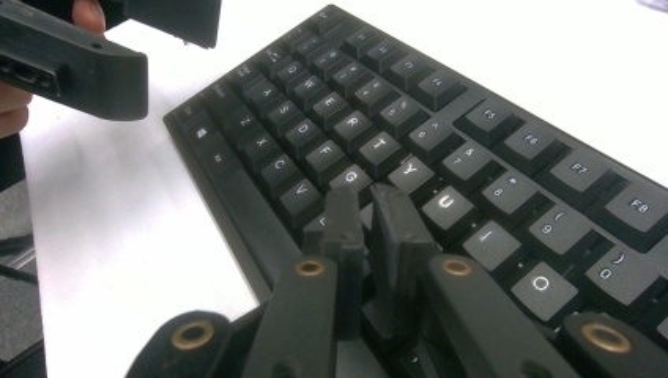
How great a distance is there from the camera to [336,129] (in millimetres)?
154

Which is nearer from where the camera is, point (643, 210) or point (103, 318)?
point (643, 210)

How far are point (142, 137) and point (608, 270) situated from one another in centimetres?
24.2

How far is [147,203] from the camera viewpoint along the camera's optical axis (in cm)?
18.6

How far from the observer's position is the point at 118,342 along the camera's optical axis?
14.6 cm

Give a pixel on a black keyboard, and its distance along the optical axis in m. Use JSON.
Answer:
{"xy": [394, 111], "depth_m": 0.150}

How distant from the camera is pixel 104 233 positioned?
18.2 centimetres

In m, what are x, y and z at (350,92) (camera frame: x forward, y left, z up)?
(0.168, -0.008, 0.047)

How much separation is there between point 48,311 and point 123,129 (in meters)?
0.118

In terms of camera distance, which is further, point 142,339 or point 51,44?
point 142,339

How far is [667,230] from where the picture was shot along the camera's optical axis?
0.102 metres

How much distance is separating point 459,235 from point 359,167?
5.0 cm

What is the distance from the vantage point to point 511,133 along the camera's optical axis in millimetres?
133

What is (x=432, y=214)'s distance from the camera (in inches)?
4.74

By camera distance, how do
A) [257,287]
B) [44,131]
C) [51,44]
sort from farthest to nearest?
[44,131], [257,287], [51,44]

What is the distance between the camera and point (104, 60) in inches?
3.67

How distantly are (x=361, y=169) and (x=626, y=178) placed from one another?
0.091 meters

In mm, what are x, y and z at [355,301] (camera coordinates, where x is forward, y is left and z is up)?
(75, -5, -25)
